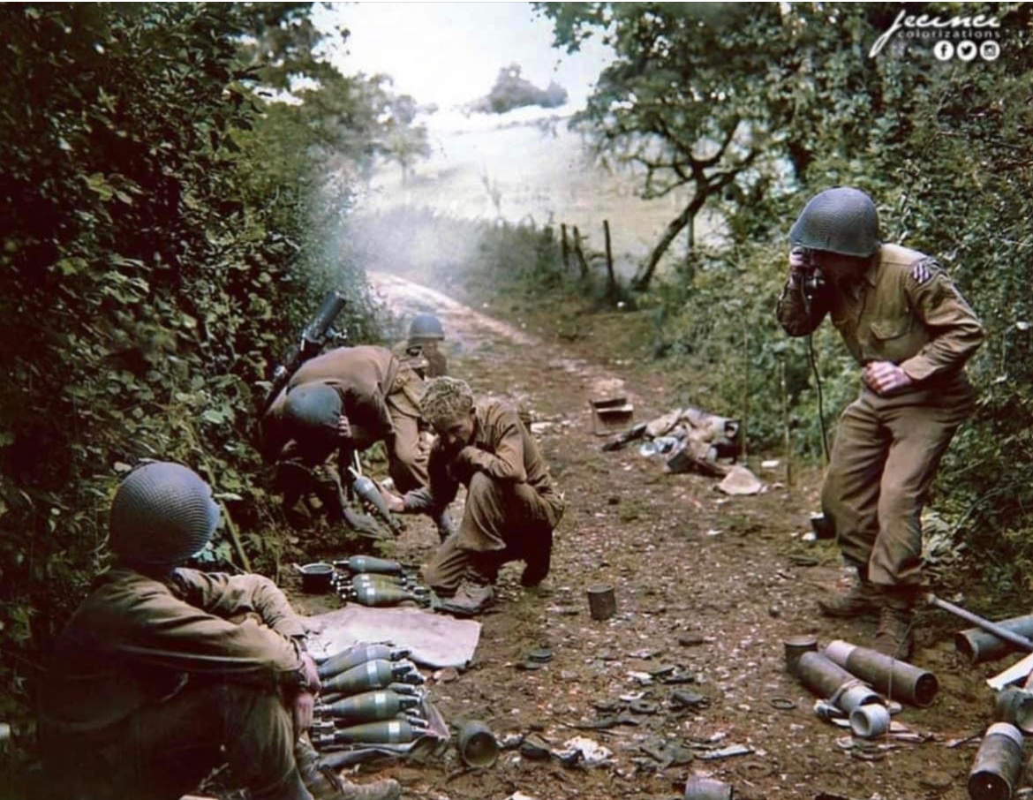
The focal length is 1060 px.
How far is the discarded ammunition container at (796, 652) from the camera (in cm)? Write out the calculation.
Opposite edges: (796, 635), (796, 674)
Physical span ≈ 17.6 cm
Apparent span = 674 - 635 = 39 px
Distance from the camera = focal length * physical span / apparent span = 1060 * 17.6 / 39 = 478.4 cm
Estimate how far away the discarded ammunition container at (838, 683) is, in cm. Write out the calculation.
Opposite edges: (806, 652), (878, 703)
Physical span ≈ 37.4 cm
Apparent span = sqrt((878 - 806)^2 + (703 - 652)^2) = 88 px
Distance from the camera = focal length * physical span / apparent span = 1060 * 37.4 / 88 = 450.5 cm
